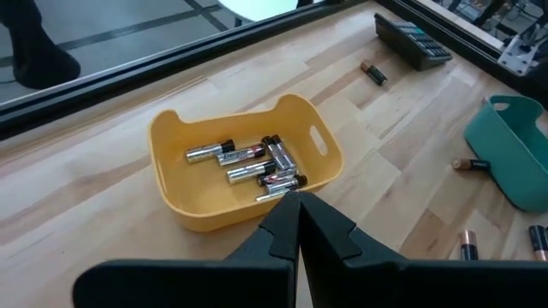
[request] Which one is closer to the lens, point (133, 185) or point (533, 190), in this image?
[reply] Pretty sure it's point (133, 185).
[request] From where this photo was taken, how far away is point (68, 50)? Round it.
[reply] Close to 150 cm.
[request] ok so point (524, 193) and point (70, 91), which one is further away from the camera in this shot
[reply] That would be point (524, 193).
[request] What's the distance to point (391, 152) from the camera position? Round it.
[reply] About 34 cm from the camera.
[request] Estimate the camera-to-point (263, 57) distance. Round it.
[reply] Roughly 39 cm from the viewpoint.
